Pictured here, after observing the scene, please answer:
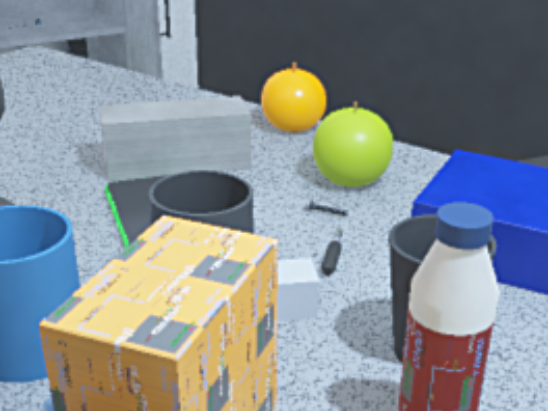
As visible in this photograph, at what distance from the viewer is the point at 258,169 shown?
859 millimetres

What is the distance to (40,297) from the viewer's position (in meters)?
0.532

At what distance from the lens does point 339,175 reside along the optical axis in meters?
0.794

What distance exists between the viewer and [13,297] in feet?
1.722
